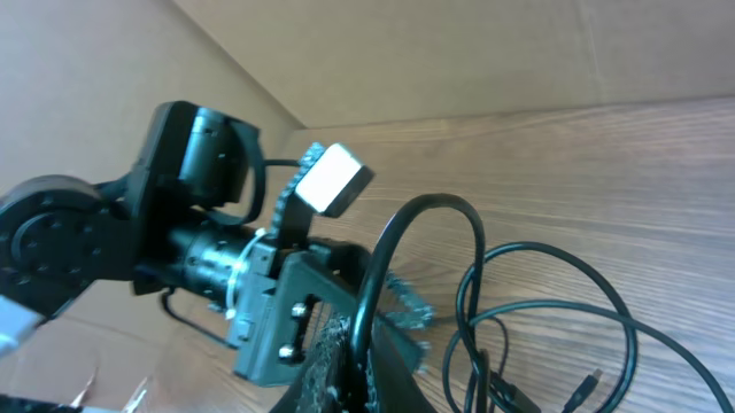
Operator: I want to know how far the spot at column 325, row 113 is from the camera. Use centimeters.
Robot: That's 83.5 centimeters.
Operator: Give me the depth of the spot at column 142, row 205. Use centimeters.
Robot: Roughly 23.5 centimeters from the viewpoint.
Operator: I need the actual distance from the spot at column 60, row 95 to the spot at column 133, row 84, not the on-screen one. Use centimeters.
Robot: Around 12.5 centimeters.
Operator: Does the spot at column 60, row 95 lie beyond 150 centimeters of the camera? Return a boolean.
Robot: False
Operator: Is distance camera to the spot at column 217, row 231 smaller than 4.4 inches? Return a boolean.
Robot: False
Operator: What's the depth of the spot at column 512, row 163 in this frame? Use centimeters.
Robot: 50.8 centimeters or so.
